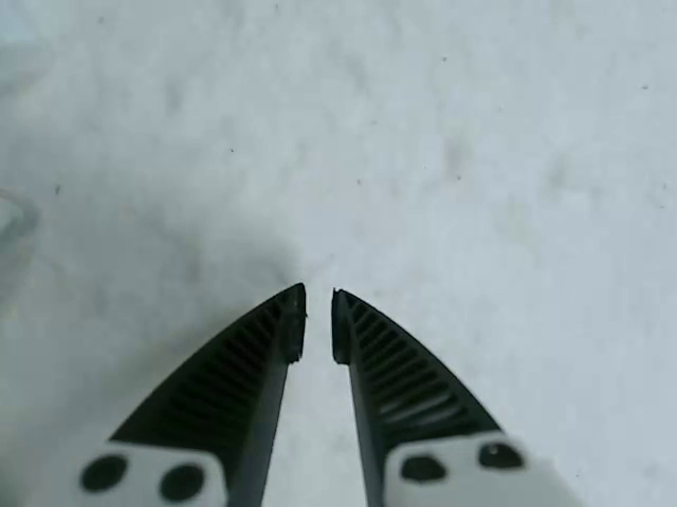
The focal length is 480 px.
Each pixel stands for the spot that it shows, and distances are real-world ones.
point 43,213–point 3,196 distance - 1 centimetre
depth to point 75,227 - 14 centimetres
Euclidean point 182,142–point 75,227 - 4 centimetres
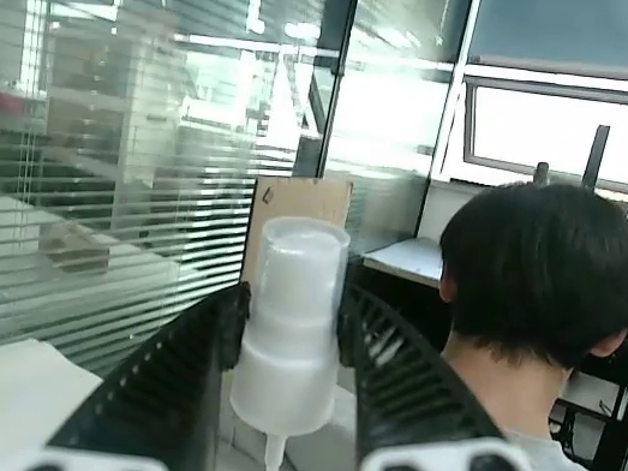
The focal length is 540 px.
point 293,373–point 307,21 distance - 111 centimetres
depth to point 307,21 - 113 centimetres
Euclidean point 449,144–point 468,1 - 53 centimetres
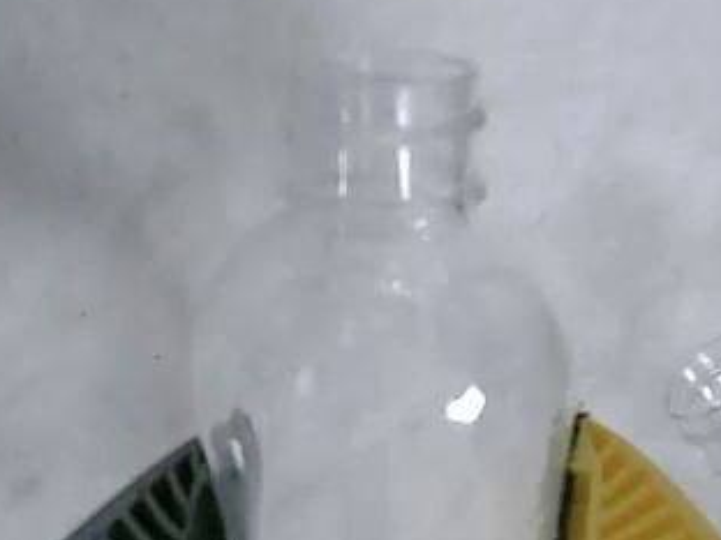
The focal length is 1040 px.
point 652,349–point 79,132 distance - 10 centimetres
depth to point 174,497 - 12 centimetres
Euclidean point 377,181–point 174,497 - 6 centimetres
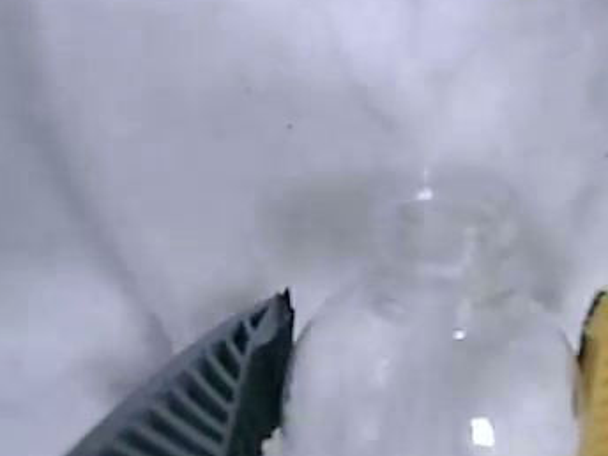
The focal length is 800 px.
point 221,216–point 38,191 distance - 3 centimetres
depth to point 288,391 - 12 centimetres
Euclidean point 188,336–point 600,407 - 7 centimetres
